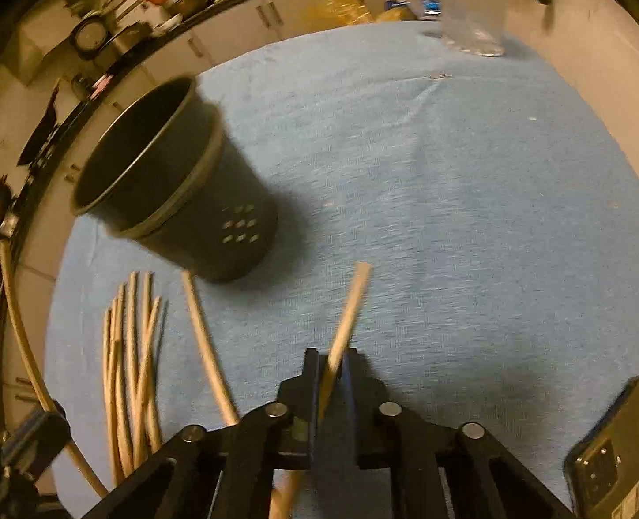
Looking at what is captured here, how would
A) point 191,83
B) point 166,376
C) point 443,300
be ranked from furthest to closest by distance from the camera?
point 166,376
point 443,300
point 191,83

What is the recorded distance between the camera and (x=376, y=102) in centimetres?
18.8

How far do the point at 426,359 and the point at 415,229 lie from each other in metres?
0.07

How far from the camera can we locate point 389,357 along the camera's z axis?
0.12 metres

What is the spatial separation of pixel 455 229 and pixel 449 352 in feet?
0.21

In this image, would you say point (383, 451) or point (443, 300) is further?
point (443, 300)

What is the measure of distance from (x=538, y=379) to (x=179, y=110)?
192 millimetres

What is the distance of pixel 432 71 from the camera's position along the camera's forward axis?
194 millimetres

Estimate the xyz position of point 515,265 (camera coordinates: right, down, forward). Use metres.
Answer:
(0.101, 0.000, 0.114)

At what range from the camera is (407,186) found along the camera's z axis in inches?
5.88

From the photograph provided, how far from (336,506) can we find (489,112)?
0.28 m

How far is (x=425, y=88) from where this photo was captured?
18.4cm

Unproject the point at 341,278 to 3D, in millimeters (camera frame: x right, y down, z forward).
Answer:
(11, 9, 138)

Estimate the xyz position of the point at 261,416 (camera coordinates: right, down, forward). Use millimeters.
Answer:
(-19, 49, 74)

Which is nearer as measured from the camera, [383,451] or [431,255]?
[383,451]

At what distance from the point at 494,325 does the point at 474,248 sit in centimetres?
4.1

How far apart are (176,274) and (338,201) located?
12.1cm

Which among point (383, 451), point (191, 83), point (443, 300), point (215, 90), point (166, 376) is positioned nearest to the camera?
point (383, 451)

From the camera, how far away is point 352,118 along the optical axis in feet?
0.61

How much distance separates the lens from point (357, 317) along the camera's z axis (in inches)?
5.00

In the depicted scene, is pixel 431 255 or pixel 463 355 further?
pixel 431 255

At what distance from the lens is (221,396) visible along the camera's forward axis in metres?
0.13

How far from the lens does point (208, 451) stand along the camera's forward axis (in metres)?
0.06
